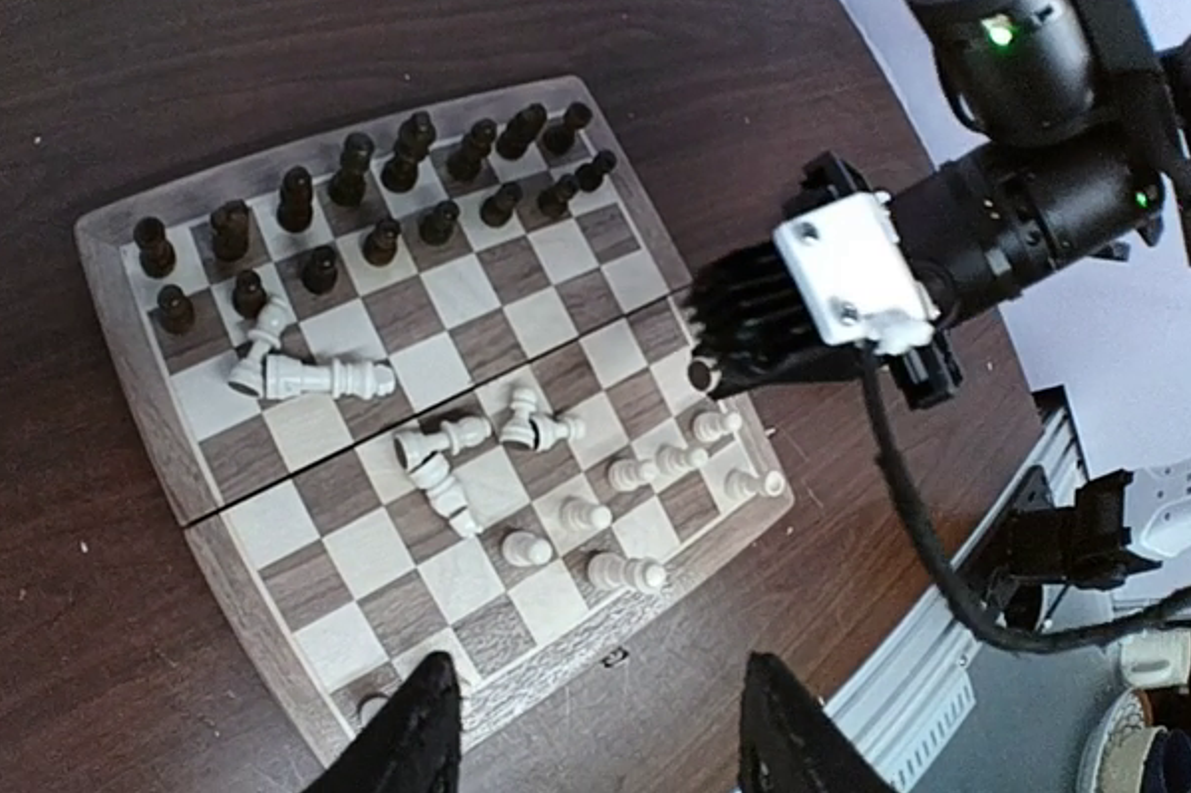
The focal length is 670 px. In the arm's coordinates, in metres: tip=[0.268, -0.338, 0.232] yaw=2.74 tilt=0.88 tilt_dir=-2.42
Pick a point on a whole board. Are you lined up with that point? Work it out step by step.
Whole board: at (142, 340)
Spot straight below the gripper: (388, 602)
Offset right in the picture ≈ -0.118 m
Offset up in the picture ≈ 0.096 m
Picture right, in the arm's axes = (cos(yaw), sin(yaw)) = (cos(2.74), sin(2.74)) = (-0.920, 0.391)
Picture up, in the arm's axes = (-sin(yaw), cos(yaw)) = (-0.391, -0.920)
Move = offset right · picture right + offset up · picture up = -0.118 · (-0.920, 0.391) + 0.096 · (-0.391, -0.920) = (0.071, -0.134) m
Goal = tip + move = (0.268, -0.338) + (0.071, -0.134) = (0.339, -0.472) m
Length of the move = √(0.071² + (-0.134)²) = 0.152 m
Lined up (within 0.02 m)? 0.152 ≥ 0.02, so no
